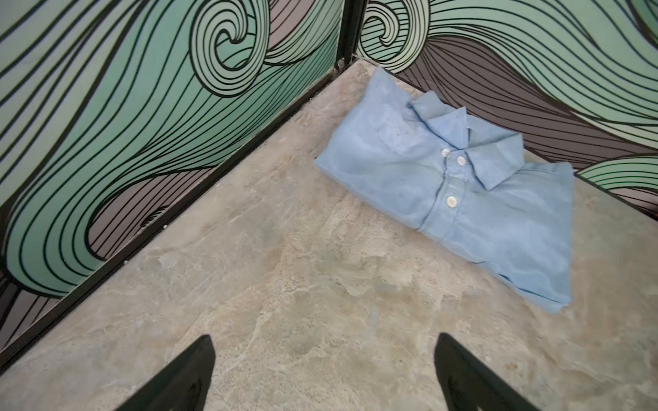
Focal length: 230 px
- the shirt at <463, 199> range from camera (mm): 256
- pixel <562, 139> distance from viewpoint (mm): 372
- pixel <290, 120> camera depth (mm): 329
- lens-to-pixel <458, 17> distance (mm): 350
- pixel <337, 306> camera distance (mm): 223
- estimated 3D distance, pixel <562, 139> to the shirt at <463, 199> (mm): 276
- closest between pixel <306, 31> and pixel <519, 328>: pixel <519, 328>
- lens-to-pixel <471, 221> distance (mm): 245
